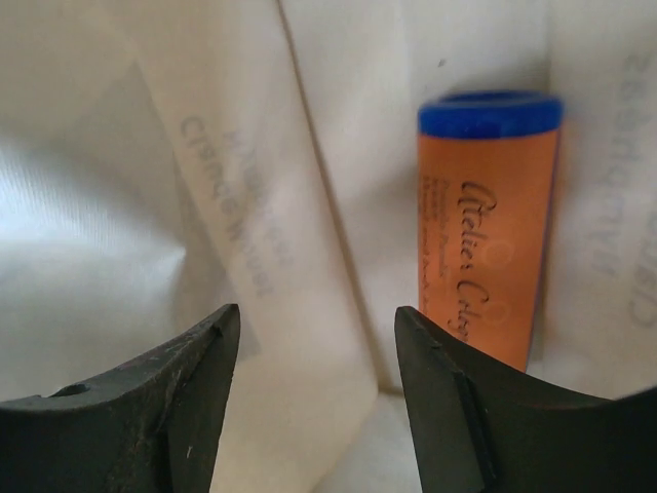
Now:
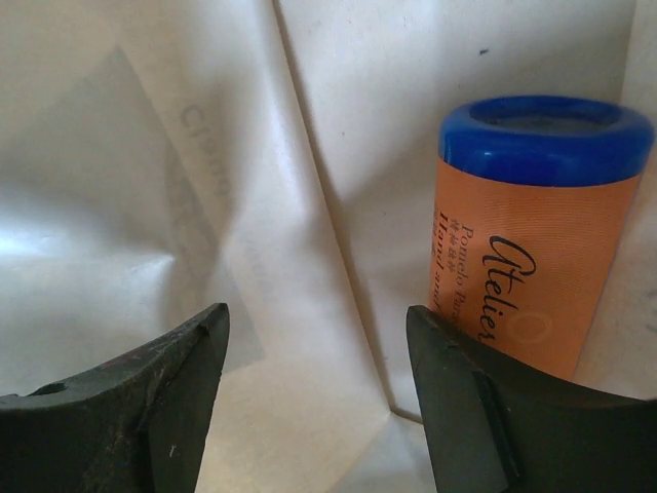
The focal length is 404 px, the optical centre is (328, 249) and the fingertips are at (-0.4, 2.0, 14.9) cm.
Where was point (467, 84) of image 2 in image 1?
[432, 86]
